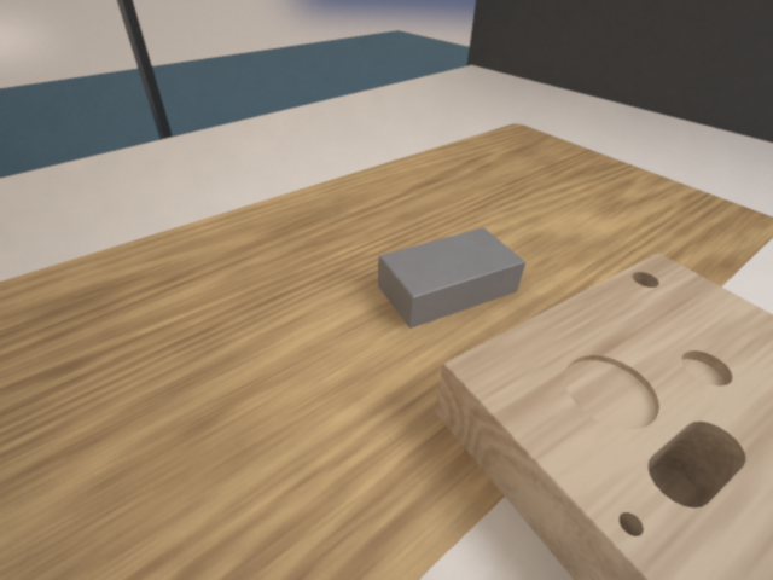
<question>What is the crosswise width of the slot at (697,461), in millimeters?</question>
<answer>Approx. 22 millimeters.</answer>
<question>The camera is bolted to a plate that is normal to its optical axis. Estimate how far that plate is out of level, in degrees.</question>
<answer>Approx. 50 deg.</answer>
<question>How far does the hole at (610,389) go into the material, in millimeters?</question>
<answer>Approx. 4 millimeters.</answer>
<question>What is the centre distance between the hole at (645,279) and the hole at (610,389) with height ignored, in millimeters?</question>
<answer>Approx. 99 millimeters.</answer>
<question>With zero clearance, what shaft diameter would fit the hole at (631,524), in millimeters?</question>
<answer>Approx. 8 millimeters.</answer>
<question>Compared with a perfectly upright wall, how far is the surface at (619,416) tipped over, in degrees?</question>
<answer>Approx. 90 deg.</answer>
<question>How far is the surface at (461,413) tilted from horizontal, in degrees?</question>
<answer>Approx. 90 deg.</answer>
